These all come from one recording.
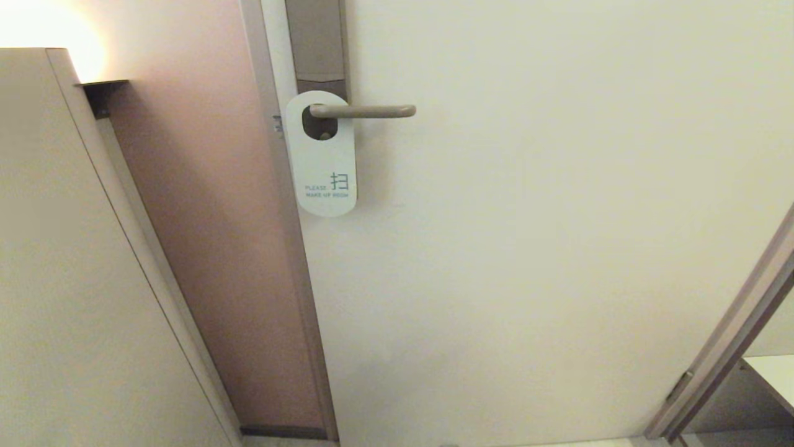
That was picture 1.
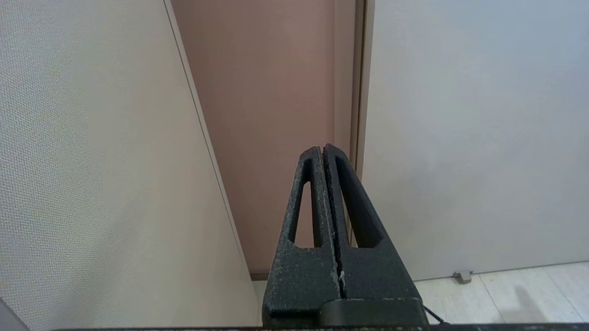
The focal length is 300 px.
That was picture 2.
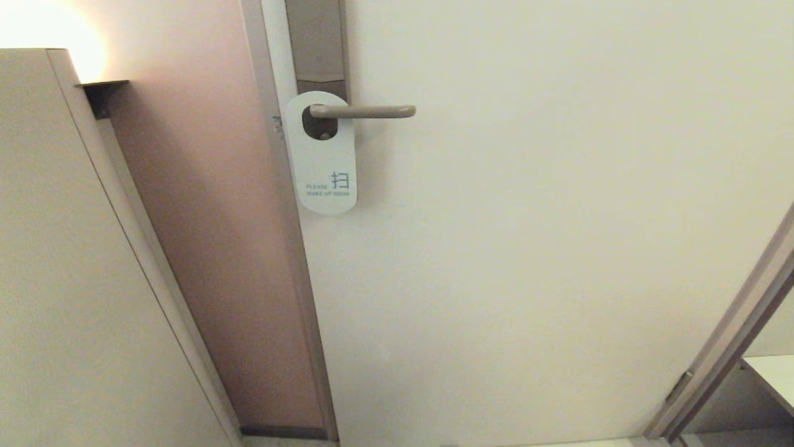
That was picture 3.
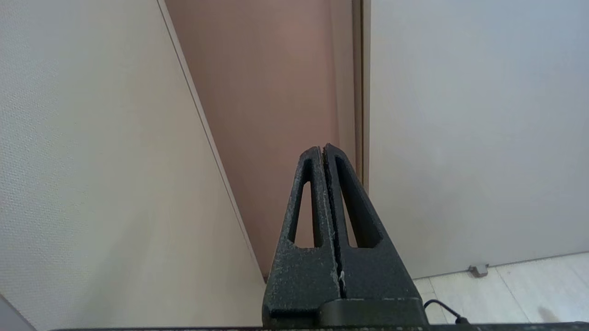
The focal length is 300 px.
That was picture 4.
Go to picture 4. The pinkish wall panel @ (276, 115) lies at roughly 61.9 cm from the camera.
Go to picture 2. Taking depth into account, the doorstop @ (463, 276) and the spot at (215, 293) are 71.2 cm apart.
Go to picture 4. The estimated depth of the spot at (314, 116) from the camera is 62.1 cm.
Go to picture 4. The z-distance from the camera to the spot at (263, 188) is 73.9 cm.
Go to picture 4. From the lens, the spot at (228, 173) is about 71.0 cm away.
